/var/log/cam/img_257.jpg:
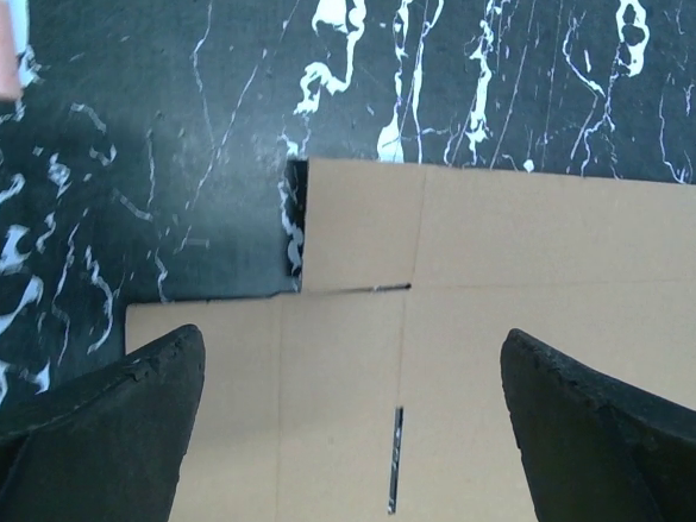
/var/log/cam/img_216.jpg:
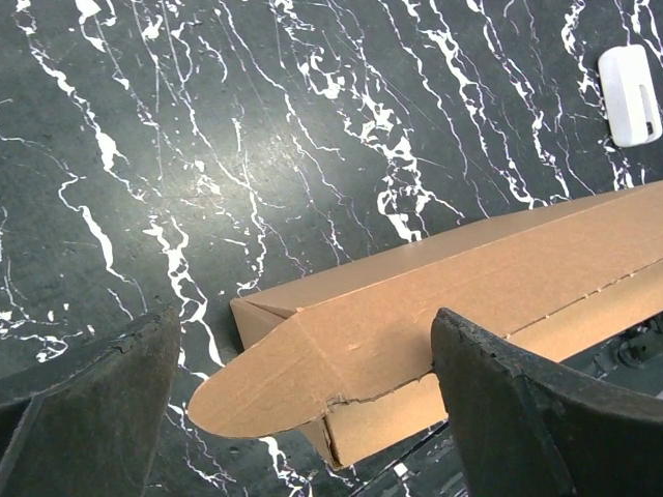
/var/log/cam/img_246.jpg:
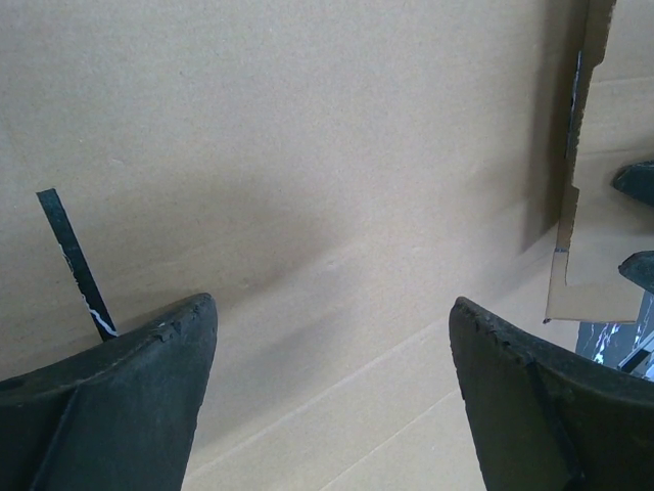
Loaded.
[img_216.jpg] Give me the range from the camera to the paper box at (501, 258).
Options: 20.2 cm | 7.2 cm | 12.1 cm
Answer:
20.2 cm
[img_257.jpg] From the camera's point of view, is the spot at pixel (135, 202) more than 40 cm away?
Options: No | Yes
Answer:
No
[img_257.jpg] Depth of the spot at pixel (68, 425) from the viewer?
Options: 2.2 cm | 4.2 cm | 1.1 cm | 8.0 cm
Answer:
8.0 cm
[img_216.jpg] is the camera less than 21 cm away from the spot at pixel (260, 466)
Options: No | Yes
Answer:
No
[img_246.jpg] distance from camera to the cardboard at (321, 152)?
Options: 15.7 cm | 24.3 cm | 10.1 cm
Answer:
15.7 cm
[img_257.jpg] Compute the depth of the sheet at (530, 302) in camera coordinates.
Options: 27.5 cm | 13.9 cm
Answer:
27.5 cm
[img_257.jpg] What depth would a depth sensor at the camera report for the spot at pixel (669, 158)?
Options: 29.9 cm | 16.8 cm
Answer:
29.9 cm
